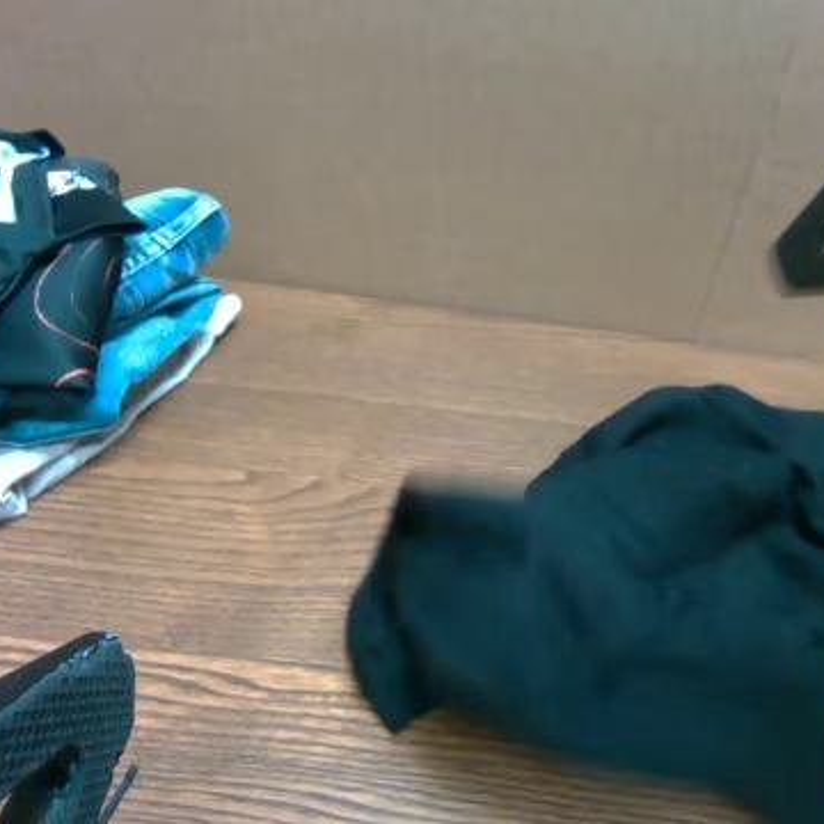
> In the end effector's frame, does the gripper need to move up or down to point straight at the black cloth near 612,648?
down
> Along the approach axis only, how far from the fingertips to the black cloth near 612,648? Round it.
0.14 m
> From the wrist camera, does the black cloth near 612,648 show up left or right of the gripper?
right
